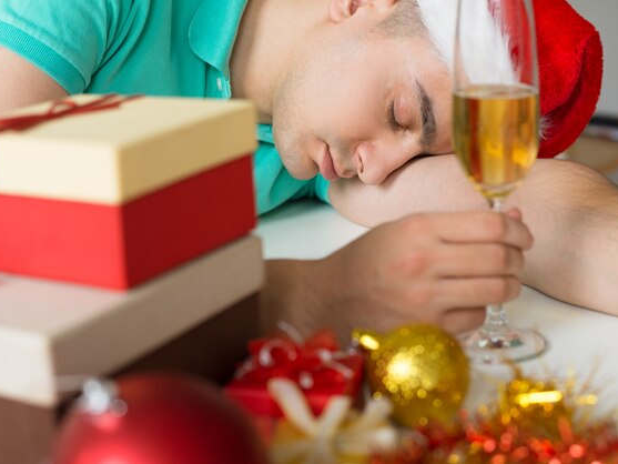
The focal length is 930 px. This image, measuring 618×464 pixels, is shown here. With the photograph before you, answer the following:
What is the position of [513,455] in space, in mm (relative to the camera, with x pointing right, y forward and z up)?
(129, 591, -142)

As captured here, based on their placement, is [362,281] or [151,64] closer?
[362,281]

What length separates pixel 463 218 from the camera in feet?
2.73

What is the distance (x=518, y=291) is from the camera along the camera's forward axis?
86 cm

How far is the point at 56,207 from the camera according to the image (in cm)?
59

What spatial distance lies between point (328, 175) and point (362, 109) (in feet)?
0.44

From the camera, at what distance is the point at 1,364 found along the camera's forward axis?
55 cm

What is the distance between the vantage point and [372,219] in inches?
51.7

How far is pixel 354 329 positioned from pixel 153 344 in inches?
11.9

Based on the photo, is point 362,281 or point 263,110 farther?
point 263,110

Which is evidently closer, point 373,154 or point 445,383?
point 445,383

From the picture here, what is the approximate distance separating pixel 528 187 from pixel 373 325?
1.20 ft

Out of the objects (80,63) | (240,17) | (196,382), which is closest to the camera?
(196,382)

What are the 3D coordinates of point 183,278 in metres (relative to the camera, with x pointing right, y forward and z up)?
(-0.08, 0.61, -0.03)

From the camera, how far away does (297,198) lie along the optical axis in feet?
4.94

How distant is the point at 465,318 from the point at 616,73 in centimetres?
279

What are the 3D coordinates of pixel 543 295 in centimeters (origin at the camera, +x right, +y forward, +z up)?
(26, 102, -7)

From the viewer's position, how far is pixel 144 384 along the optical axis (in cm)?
49

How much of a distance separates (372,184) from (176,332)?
78 centimetres

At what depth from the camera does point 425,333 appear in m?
0.70

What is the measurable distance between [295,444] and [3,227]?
9.5 inches

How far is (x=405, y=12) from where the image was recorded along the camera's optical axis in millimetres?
1338

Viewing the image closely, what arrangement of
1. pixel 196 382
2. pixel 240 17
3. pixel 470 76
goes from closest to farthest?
pixel 196 382 → pixel 470 76 → pixel 240 17
